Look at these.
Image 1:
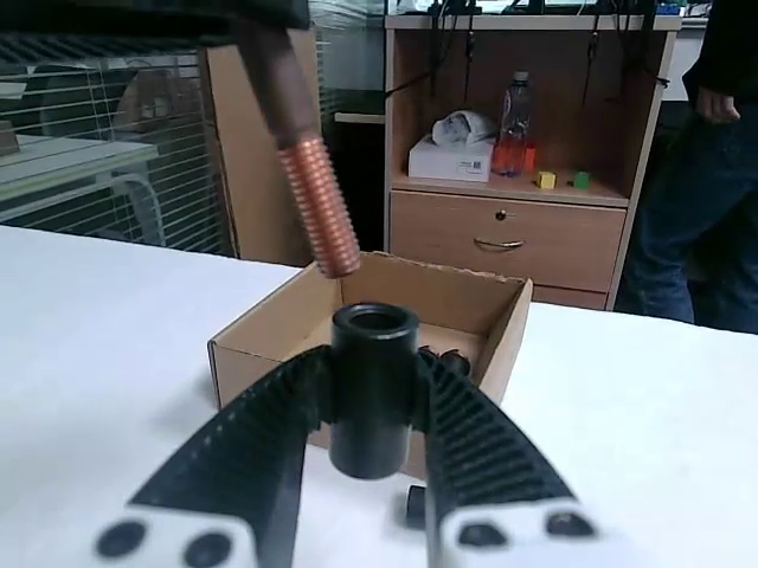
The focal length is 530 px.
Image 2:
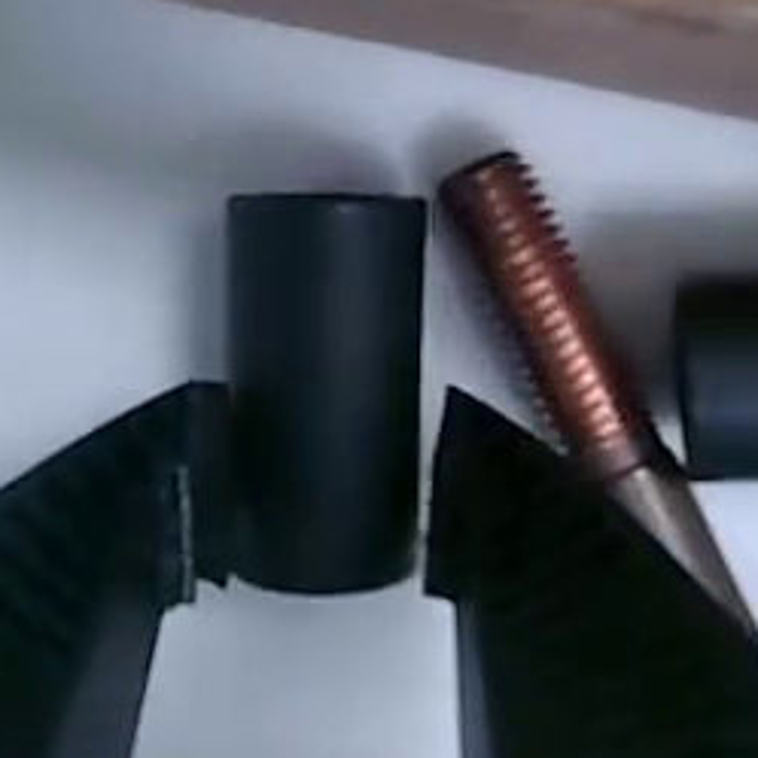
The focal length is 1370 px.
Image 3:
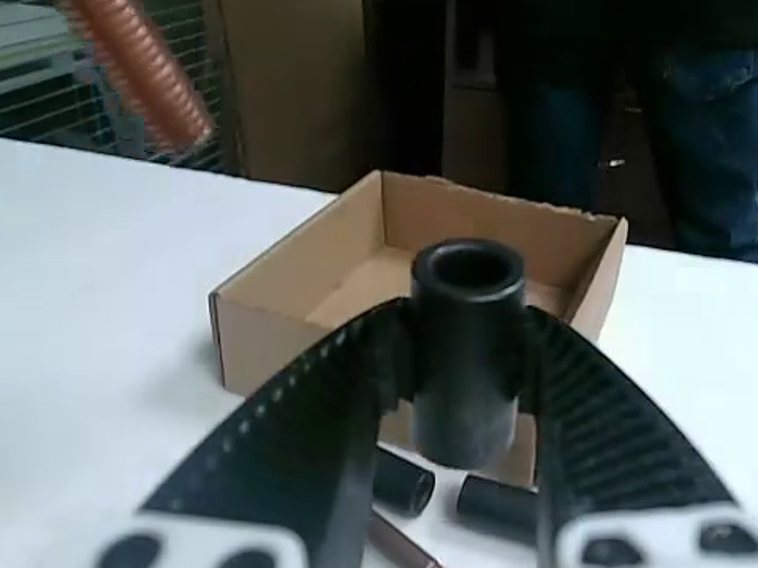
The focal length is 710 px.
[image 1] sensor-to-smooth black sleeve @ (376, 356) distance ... 12.2 cm.
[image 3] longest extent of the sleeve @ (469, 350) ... 4.4 cm.
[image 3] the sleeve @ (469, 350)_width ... 1.8 cm.
